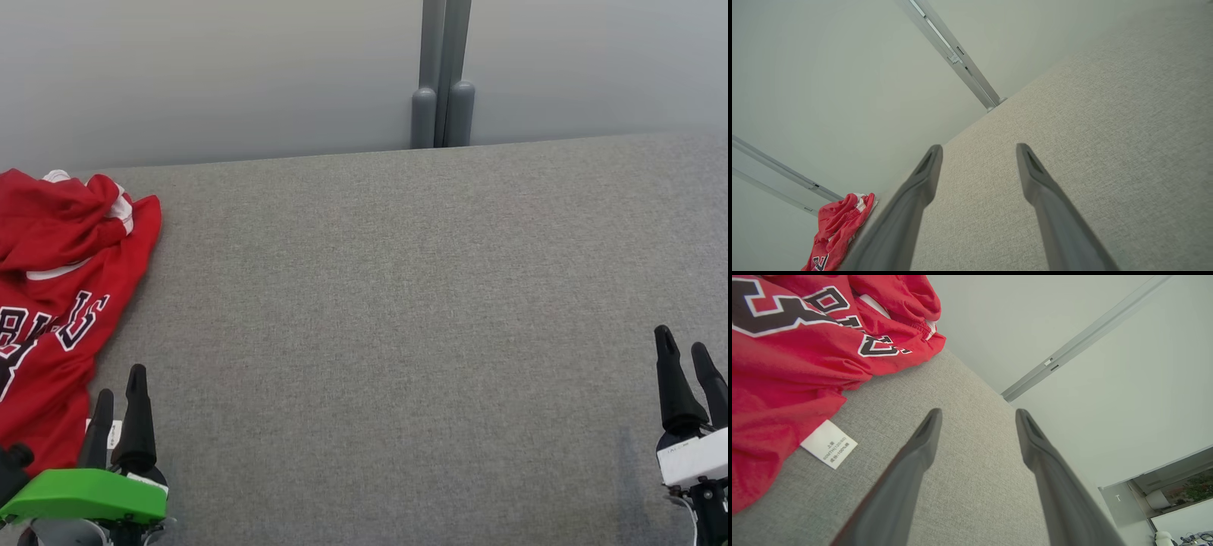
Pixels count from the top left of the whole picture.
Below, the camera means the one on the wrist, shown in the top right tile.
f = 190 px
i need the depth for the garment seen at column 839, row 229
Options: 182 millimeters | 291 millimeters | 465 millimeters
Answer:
465 millimeters
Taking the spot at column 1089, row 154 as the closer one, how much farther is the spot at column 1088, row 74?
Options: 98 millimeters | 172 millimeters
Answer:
98 millimeters
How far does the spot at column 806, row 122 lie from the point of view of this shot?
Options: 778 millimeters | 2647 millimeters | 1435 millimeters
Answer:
778 millimeters
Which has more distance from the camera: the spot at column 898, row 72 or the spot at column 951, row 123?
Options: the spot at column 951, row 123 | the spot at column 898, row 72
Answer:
the spot at column 951, row 123
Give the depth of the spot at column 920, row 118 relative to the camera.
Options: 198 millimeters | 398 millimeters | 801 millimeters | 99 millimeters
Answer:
801 millimeters
